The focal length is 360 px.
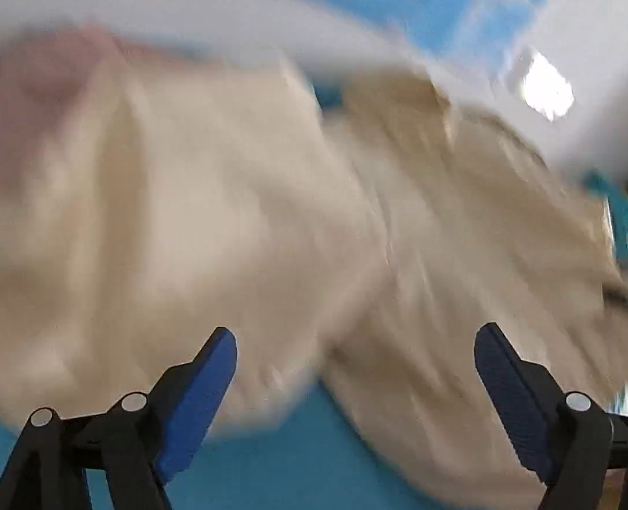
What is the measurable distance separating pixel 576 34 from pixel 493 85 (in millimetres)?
227

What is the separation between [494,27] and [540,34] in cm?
11.3

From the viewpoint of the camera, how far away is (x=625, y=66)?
0.512m

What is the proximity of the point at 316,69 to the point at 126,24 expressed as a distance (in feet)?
0.848

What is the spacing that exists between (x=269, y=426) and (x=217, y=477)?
0.041 m

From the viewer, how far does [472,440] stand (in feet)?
0.691

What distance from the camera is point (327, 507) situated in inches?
6.01

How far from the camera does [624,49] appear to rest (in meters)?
0.471

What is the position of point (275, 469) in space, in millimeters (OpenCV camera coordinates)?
(-22, 110, 159)

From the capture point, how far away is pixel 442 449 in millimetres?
200

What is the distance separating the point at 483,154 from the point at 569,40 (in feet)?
1.220

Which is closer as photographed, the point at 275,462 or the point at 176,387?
the point at 176,387

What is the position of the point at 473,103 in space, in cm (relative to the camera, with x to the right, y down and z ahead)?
(27.3, -26.2, 53.3)

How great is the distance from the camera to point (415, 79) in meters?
0.435

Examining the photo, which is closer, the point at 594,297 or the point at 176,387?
the point at 176,387

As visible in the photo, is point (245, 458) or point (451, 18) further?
point (451, 18)

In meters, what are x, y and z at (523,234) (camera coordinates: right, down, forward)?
(0.258, -0.023, 0.387)

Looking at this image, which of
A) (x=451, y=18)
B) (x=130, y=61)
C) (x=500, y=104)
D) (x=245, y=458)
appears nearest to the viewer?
(x=245, y=458)

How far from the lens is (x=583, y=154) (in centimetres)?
72.7

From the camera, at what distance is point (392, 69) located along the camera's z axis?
0.455 m

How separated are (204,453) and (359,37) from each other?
0.475m

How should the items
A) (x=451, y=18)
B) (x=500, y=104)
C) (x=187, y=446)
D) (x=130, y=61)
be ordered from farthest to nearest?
(x=500, y=104), (x=451, y=18), (x=130, y=61), (x=187, y=446)

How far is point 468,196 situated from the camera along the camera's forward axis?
404mm
